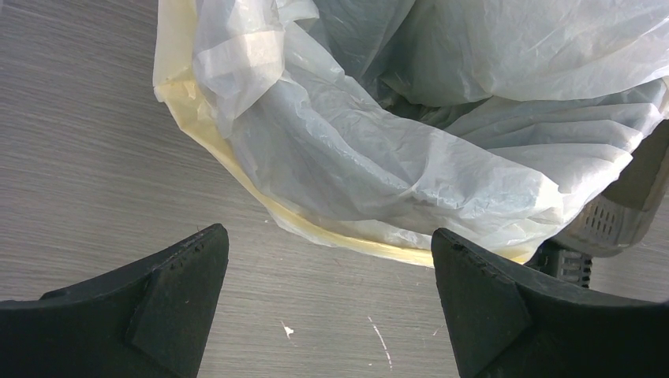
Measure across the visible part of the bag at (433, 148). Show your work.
Actual size: about 23.0 cm
Endpoints: (154, 85), (604, 187)
Size in the image = sqrt((604 - 154)^2 + (187 - 85)^2) = 461 px
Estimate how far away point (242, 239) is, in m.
0.365
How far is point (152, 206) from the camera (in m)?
0.340
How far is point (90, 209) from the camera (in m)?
0.325
